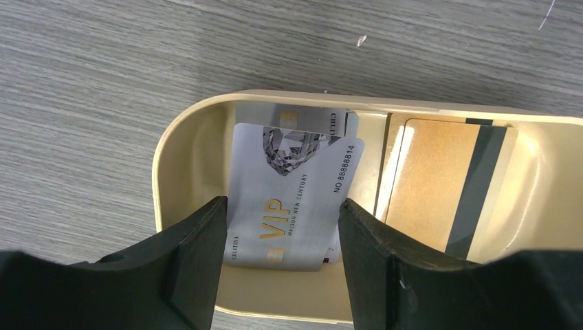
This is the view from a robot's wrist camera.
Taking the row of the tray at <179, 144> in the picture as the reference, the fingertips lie below it.
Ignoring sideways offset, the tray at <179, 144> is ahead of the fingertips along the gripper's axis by 1 cm.
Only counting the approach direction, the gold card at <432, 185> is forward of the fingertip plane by 1 cm.
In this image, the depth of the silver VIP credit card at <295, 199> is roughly 14 cm.
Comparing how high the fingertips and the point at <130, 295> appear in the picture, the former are higher.
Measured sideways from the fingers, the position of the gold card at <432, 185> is 8 cm to the right.
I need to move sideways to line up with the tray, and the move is 4 cm to the left.
